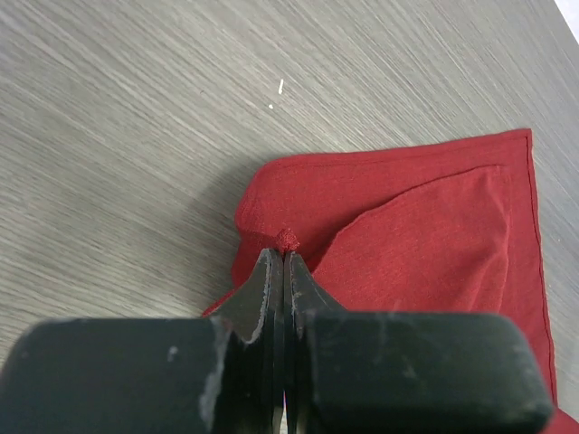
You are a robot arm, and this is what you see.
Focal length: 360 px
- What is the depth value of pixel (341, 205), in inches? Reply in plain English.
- In camera coordinates, pixel (341, 205) has a depth of 11.0 in.
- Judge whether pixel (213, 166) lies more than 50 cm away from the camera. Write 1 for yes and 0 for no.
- 0
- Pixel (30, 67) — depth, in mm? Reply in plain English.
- Along the camera's viewing axis, pixel (30, 67) is 181 mm out.
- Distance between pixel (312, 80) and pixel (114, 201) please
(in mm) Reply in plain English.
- The straight-line distance between pixel (312, 80) and pixel (114, 201) is 166 mm.
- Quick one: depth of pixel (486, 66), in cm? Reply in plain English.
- From the lens, pixel (486, 66) is about 38.3 cm away.
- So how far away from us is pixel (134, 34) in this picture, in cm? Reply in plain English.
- In this image, the depth of pixel (134, 34) is roughly 20.7 cm.
